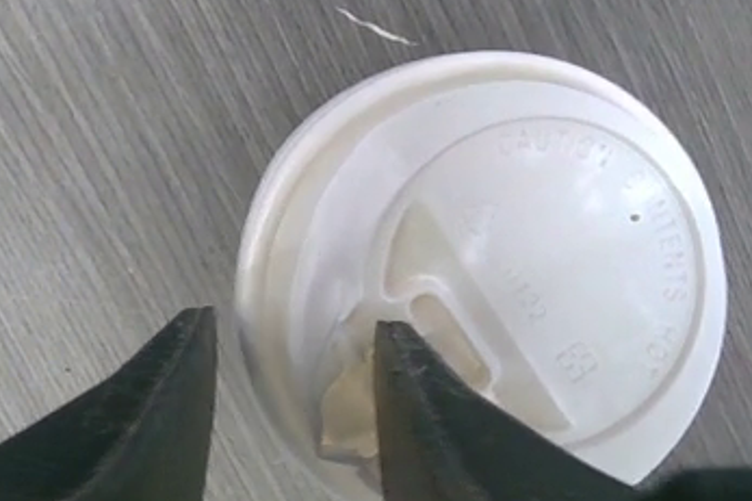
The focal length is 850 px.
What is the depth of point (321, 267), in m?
0.14
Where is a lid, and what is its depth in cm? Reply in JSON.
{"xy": [499, 204], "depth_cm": 14.0}
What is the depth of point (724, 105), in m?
0.27
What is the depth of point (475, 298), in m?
0.14
